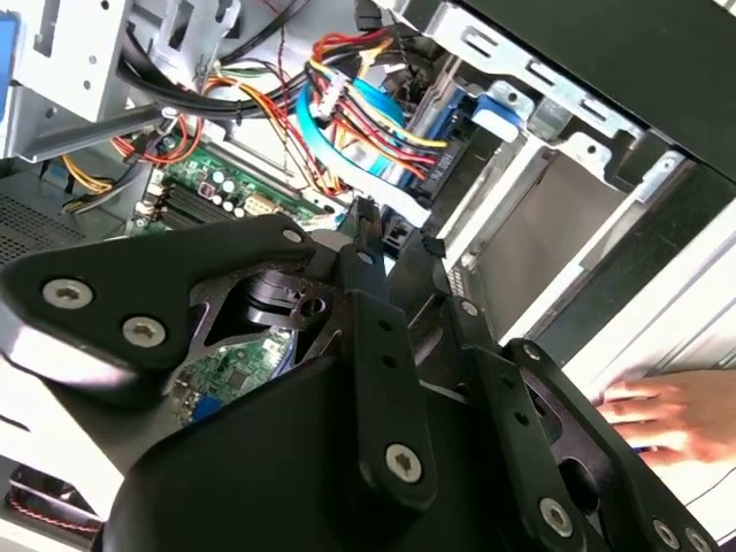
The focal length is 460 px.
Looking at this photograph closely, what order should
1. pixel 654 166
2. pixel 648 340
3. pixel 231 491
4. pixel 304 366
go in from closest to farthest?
pixel 231 491, pixel 304 366, pixel 654 166, pixel 648 340

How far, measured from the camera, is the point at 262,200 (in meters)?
0.34

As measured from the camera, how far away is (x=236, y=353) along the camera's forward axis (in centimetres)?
41.3

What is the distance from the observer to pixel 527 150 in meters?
0.17

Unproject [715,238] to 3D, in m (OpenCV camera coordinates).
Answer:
(0.261, -0.026, 0.336)

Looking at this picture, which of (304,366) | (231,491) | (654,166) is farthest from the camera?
(654,166)

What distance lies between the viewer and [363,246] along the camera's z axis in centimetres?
13.0

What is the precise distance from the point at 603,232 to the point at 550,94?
0.186 feet

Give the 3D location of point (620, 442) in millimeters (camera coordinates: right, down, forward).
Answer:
(55, 37, 98)

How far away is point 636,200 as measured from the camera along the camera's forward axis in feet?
0.54

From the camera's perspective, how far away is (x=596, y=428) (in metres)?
0.10

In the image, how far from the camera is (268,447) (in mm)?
65

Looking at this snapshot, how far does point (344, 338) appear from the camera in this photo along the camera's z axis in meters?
0.09

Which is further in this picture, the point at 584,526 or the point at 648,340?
the point at 648,340

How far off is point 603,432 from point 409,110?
23.0 centimetres

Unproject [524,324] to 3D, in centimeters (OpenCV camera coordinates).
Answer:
(6.8, 2.2, 19.4)

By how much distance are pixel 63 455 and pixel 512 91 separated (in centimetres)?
16.4

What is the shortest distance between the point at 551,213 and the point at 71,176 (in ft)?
1.17

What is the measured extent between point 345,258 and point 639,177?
0.11m

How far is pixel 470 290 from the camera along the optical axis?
32.3 centimetres

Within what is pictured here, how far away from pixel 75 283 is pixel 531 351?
10.4 cm

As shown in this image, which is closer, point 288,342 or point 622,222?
point 622,222

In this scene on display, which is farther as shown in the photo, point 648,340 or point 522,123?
point 648,340
